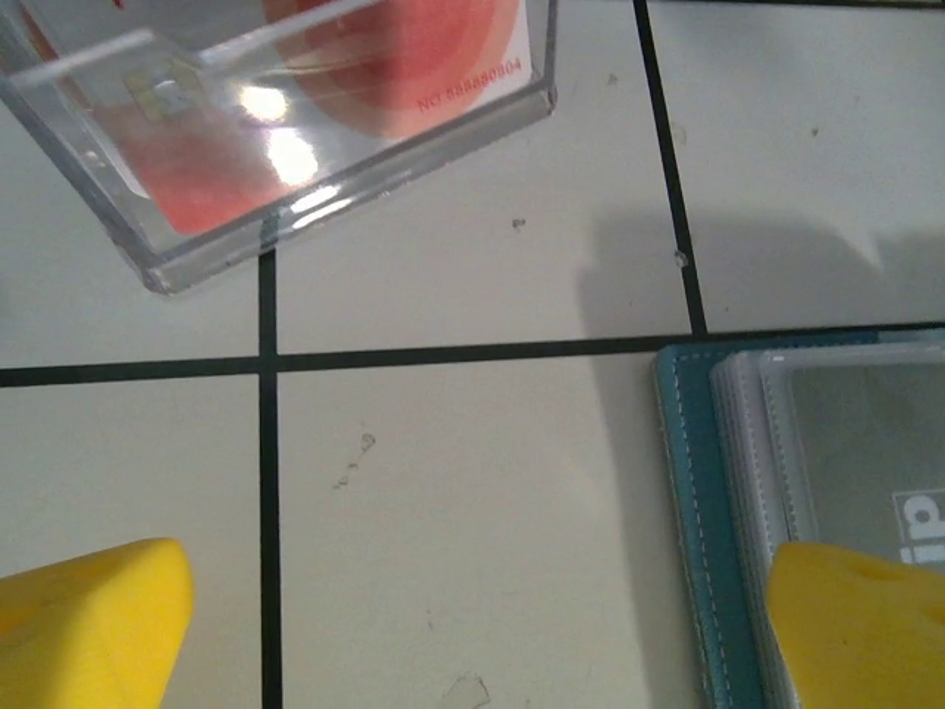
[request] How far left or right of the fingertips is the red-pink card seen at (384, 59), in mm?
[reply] 19 millimetres left
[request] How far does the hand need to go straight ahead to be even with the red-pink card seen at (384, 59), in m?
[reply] 0.06 metres
